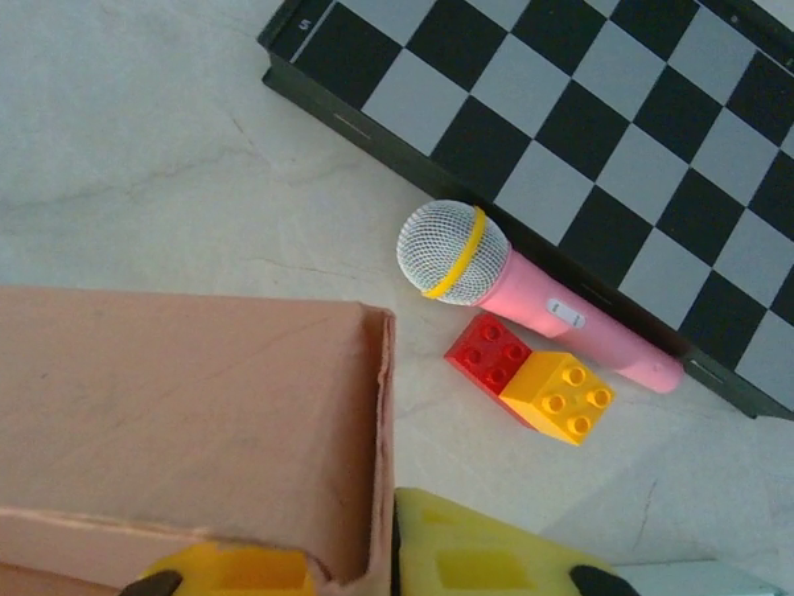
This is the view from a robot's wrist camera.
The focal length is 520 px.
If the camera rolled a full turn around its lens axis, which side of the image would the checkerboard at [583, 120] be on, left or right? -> right
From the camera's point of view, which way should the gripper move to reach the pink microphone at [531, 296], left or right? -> right
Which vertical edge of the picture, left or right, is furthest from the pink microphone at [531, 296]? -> left
